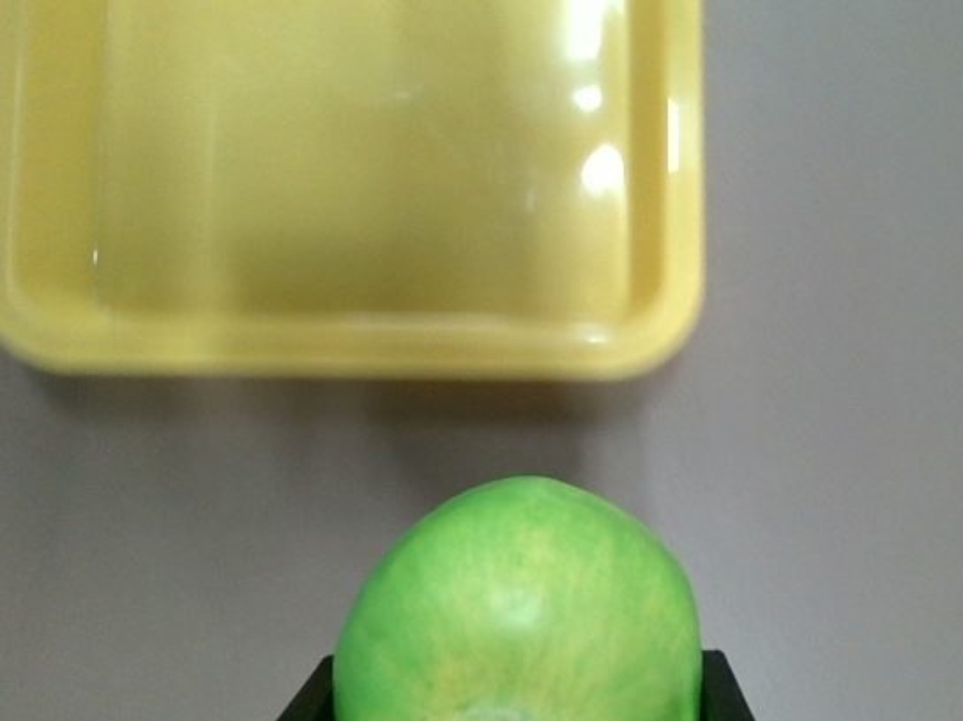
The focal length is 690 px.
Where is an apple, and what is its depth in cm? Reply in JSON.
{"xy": [520, 661], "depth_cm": 11.2}
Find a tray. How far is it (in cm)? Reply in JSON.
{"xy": [253, 186], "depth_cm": 27.2}
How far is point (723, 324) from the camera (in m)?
0.276
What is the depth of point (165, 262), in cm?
26.9
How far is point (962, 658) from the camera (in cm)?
26.7
